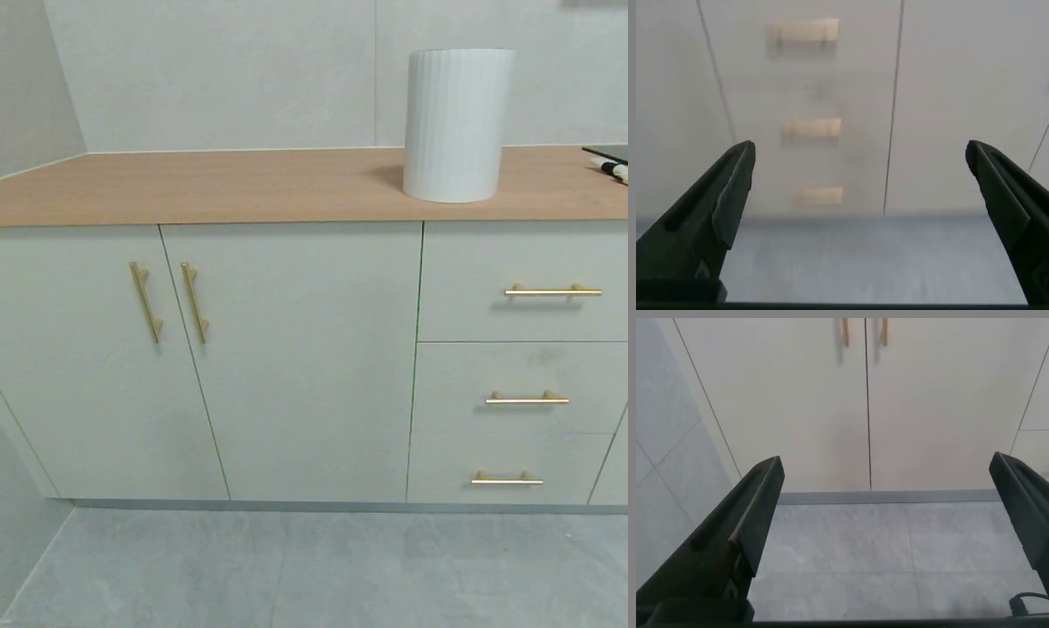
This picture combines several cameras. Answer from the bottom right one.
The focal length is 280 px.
[request] how far between point (1013, 420) and the double cabinet doors seen at (867, 400)
Roughly is fine.
[reply] 394 millimeters
[request] how far between point (883, 505) and point (964, 424)
Roughly is fine.
[reply] 413 millimeters
[request] how far between point (961, 377) and point (800, 518)
Roughly is fine.
[reply] 674 millimeters
[request] how far between point (678, 417) and point (696, 486)
Roughly is fine.
[reply] 172 millimeters
[request] Looking at this photo, what's the depth of the double cabinet doors seen at (867, 400)? Roughly is fine.
[reply] 701 millimeters
[request] With point (696, 486) as zero, what's the depth of point (883, 505)? Roughly is fine.
[reply] 268 millimeters
